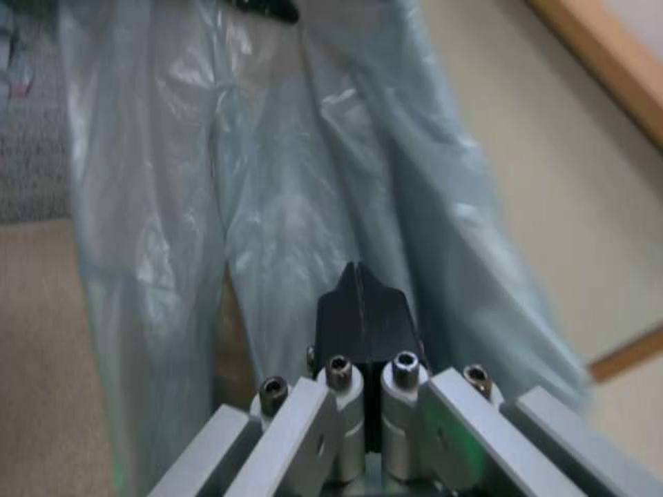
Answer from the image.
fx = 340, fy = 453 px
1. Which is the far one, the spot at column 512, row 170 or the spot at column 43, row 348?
The spot at column 43, row 348 is the more distant one.
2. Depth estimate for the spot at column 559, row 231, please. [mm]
It's about 309 mm away.
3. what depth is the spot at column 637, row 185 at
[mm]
257 mm, roughly.
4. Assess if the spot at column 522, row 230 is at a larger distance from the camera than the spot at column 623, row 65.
yes
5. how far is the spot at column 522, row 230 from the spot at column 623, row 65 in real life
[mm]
~129 mm
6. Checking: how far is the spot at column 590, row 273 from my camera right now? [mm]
293 mm, roughly.
